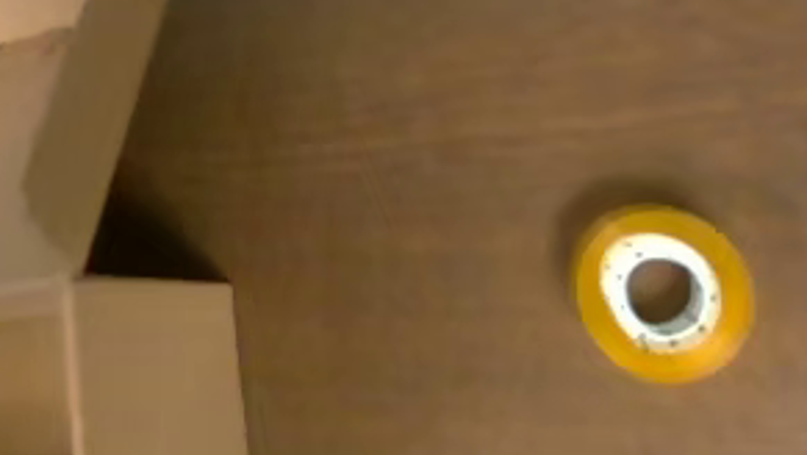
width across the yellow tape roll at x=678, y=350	55 millimetres
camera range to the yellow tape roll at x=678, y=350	287 millimetres
